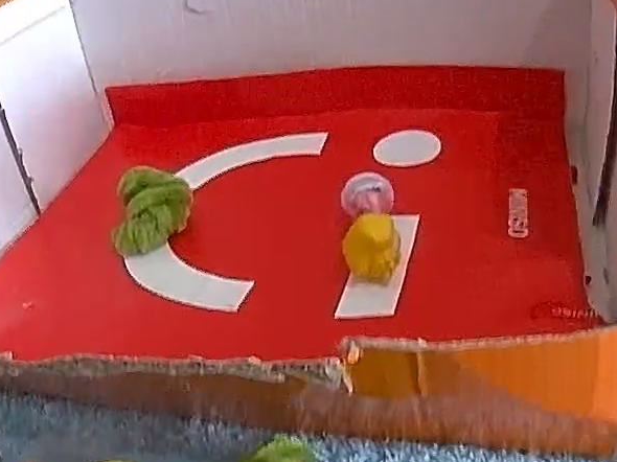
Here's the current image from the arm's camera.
Q1. If a visual-servo error is the green yarn ball's pixel position minus the yellow toy's, does the x part of that error point right or left?
A1. Left.

Q2. In the camera's view, which way would the yellow toy need to slide to line up with the green yarn ball: right or left?
A2. Left.

